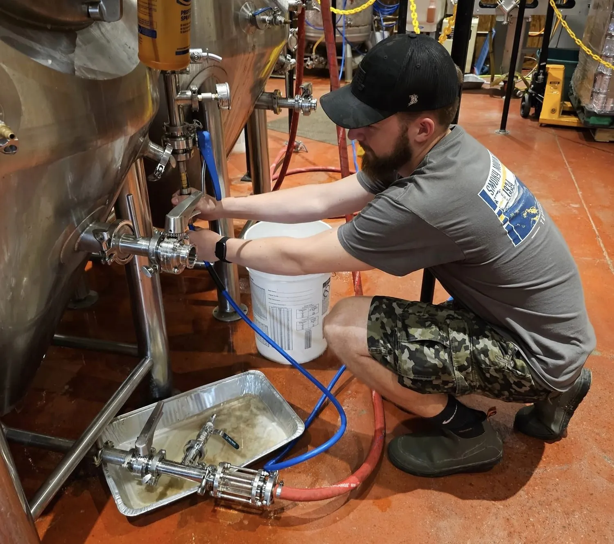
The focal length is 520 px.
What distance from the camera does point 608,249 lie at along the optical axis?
2.01m

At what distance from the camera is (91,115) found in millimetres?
721

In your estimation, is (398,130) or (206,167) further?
(206,167)

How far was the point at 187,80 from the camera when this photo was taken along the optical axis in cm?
117

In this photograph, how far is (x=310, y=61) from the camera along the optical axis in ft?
8.58

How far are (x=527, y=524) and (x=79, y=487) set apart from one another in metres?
0.93

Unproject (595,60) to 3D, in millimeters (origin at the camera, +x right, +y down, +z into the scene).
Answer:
(1638, -1202, 2963)

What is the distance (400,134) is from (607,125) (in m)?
2.71

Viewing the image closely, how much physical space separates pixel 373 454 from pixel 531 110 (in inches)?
137

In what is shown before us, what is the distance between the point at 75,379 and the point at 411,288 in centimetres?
108

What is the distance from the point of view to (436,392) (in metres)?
1.12

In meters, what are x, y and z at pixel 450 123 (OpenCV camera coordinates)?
(0.28, -0.29, 1.04)

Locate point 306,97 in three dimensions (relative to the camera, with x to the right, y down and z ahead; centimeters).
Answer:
(0, -57, 170)

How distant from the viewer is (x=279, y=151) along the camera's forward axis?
299cm

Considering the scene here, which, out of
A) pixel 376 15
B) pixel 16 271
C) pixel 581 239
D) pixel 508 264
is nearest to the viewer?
pixel 16 271

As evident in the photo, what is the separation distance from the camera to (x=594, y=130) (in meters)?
3.31

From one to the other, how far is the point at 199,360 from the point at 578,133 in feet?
9.83

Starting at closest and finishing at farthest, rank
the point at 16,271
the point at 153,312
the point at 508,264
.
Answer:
the point at 16,271, the point at 508,264, the point at 153,312

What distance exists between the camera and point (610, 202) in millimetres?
2400

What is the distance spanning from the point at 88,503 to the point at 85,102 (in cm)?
82

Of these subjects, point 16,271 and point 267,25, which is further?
point 267,25

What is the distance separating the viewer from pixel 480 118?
11.9 ft

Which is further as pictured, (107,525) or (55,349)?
(55,349)
